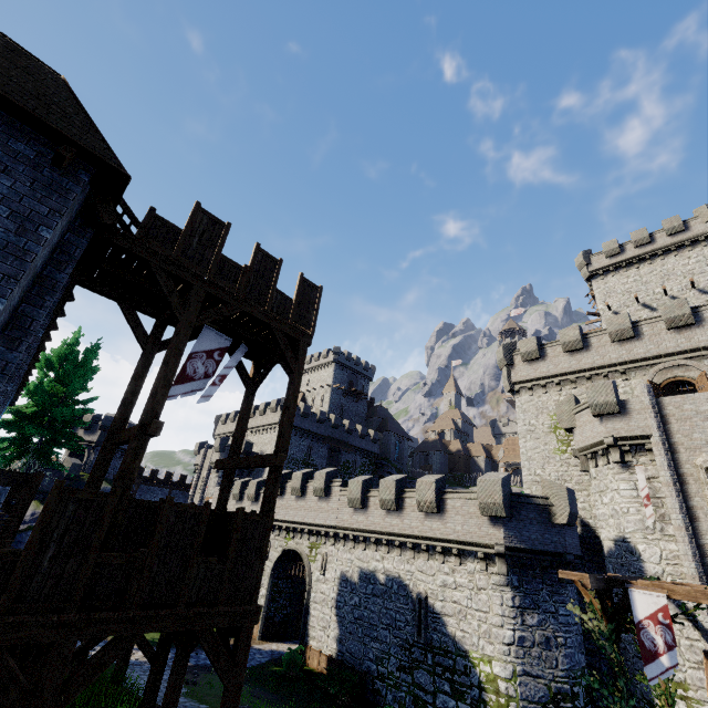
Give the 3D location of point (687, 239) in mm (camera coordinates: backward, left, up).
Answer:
(-33438, -31504, 10815)

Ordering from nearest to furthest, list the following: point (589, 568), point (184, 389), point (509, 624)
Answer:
1. point (184, 389)
2. point (509, 624)
3. point (589, 568)

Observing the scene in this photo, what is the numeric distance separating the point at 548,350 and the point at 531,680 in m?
20.4

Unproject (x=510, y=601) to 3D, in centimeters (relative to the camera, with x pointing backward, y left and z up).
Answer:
(-1708, -755, -1193)

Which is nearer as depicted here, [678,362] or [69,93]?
[69,93]

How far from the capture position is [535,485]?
2486 cm

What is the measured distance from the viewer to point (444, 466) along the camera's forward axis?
68.2m

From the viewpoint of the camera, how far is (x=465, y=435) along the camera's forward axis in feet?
251

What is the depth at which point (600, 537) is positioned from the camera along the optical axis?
21.3 metres

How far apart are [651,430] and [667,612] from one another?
12082mm

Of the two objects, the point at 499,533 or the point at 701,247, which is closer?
the point at 499,533

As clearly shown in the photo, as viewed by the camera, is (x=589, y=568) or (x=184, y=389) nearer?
(x=184, y=389)

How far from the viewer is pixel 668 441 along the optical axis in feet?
59.8

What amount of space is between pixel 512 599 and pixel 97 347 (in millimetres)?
32261

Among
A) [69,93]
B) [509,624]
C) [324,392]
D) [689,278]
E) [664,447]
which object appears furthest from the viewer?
[324,392]

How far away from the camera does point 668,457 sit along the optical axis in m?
17.7

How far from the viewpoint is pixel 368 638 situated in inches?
832

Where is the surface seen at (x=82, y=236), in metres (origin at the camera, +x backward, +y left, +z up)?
(-8.20, 6.29, 2.73)

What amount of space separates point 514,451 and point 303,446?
39558 millimetres

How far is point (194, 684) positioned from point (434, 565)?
13.2 meters

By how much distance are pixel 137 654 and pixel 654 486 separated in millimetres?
31196

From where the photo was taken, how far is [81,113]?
302 inches

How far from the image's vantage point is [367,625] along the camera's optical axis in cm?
2152
